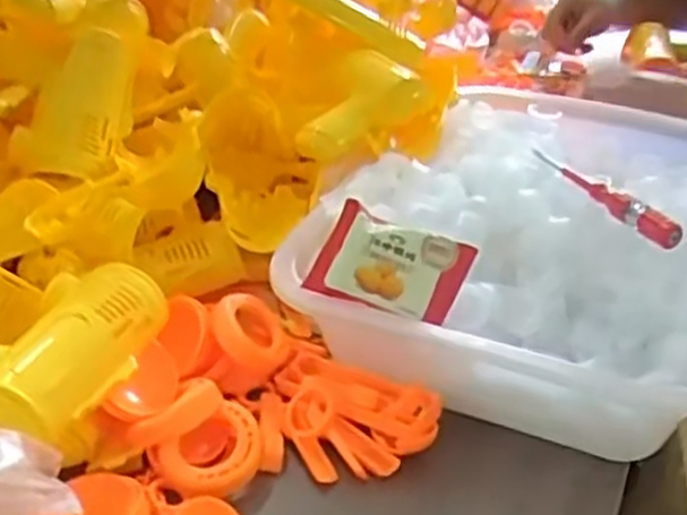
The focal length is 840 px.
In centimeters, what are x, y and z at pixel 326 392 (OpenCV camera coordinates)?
(-1.0, 8.4, 53.0)

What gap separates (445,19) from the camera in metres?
0.87

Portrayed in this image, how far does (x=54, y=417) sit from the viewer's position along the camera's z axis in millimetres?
456

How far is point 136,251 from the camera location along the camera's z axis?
0.60 metres

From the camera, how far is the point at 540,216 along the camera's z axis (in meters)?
0.57

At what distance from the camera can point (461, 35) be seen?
1.10 metres

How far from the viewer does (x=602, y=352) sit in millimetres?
509

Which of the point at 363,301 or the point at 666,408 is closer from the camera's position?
the point at 666,408

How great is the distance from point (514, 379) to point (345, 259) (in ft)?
0.40

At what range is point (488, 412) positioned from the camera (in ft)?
1.70

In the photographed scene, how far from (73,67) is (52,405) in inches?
11.44

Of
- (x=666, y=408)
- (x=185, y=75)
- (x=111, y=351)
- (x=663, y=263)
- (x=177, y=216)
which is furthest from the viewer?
(x=185, y=75)

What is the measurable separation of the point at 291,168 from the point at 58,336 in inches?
10.78

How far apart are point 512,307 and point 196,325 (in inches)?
7.82

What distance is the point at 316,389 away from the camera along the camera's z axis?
53.2 cm

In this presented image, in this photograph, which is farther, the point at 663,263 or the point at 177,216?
the point at 177,216

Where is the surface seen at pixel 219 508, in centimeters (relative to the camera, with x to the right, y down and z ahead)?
(-6.5, 13.3, 45.5)

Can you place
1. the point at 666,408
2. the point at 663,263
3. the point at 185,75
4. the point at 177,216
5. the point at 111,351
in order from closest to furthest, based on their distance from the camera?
1. the point at 666,408
2. the point at 111,351
3. the point at 663,263
4. the point at 177,216
5. the point at 185,75

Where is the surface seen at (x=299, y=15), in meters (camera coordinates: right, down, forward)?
(-0.036, -0.201, 0.706)

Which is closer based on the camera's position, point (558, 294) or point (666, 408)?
point (666, 408)

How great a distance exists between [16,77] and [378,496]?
41.9 cm

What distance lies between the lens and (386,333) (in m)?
0.48

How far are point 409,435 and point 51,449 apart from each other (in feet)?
0.64
